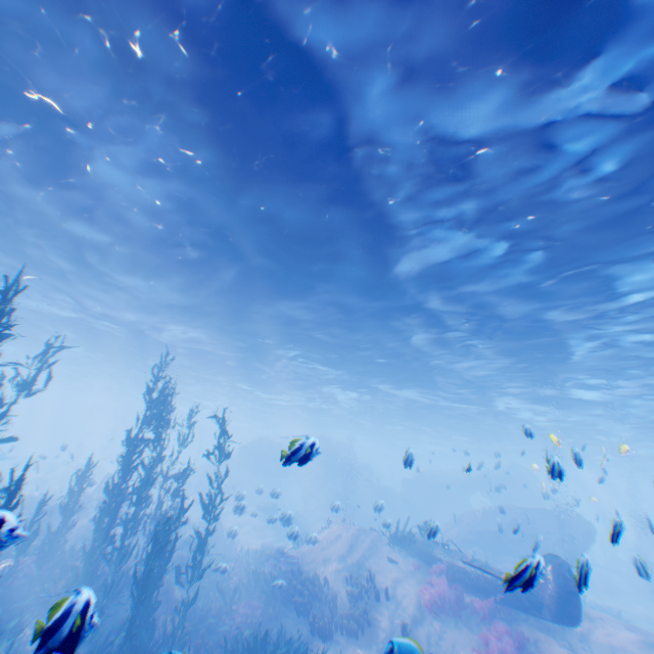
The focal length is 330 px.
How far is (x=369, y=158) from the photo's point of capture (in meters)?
7.96

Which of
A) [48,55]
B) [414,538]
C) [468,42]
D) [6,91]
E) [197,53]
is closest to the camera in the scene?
[468,42]

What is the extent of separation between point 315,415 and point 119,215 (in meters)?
36.0

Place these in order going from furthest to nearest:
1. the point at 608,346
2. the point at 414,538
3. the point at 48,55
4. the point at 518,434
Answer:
the point at 518,434
the point at 414,538
the point at 608,346
the point at 48,55

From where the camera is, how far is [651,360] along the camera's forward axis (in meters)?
15.5

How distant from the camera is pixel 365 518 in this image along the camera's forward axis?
1276 inches

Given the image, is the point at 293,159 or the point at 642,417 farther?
the point at 642,417

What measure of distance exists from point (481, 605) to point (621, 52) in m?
16.0

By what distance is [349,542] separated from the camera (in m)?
15.8

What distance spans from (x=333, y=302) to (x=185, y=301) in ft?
26.0

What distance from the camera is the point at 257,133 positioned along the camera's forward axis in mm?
7773

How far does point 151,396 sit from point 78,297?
10.6 metres

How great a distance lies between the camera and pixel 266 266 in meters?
12.8

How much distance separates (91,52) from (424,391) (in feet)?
82.8

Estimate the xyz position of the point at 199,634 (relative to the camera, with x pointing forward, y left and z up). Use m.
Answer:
(10.88, 4.23, -10.22)

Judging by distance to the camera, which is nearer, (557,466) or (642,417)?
(557,466)

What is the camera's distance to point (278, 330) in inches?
733

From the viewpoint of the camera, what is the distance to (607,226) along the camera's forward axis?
8.79 meters

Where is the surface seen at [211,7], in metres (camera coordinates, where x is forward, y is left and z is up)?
(5.73, 2.03, 5.60)

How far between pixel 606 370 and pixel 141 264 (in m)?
23.5

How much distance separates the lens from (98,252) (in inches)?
540

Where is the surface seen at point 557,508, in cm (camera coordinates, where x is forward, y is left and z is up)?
(2462, -1735, -1366)

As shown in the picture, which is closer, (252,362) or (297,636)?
(297,636)
